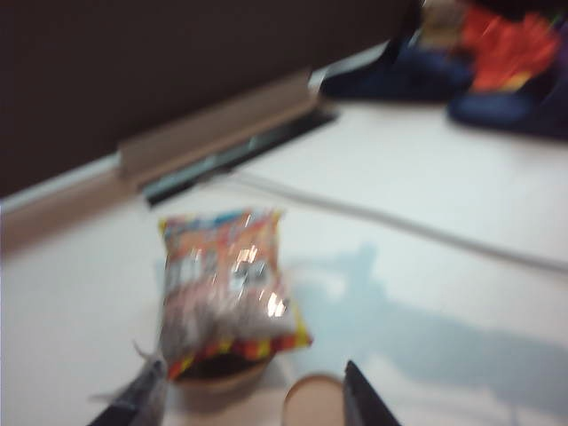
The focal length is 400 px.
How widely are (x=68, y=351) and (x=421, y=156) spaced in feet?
1.784

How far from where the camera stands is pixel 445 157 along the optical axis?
63.4 cm

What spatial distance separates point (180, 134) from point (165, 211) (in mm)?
146

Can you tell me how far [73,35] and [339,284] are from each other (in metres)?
0.456

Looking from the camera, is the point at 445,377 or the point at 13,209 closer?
the point at 445,377

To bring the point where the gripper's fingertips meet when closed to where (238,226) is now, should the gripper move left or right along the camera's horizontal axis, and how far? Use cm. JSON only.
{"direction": "left", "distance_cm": 4.5}

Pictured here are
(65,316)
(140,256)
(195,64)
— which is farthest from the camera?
(195,64)

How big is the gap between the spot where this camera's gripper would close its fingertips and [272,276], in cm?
26.6

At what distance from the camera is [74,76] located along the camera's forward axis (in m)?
0.543

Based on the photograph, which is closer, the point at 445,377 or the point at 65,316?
the point at 445,377

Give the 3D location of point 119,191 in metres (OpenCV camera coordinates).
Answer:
(-0.265, -0.035, 0.623)

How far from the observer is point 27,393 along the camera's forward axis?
0.399m

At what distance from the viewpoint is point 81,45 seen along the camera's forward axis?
52.6 centimetres

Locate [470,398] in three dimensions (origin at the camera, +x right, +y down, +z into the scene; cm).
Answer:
(16.4, 17.0, 37.1)

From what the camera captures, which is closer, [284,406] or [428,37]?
[284,406]

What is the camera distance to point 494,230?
0.518 meters

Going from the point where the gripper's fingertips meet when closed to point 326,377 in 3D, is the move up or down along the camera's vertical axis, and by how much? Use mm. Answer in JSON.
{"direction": "down", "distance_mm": 81}

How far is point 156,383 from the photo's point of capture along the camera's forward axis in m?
0.089

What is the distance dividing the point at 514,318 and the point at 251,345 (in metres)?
0.282

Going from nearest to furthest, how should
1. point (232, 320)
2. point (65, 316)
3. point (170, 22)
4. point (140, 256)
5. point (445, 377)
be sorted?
point (232, 320), point (445, 377), point (65, 316), point (140, 256), point (170, 22)

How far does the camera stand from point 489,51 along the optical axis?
0.763 m

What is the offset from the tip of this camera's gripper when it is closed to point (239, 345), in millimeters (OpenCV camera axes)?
(-35, 73, 247)

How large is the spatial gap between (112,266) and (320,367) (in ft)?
0.962

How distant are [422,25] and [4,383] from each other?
2.867 ft

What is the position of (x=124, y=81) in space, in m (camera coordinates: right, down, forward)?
(-0.241, -0.192, 0.585)

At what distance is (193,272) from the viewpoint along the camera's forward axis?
1.217 feet

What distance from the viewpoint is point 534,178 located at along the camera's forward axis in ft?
1.915
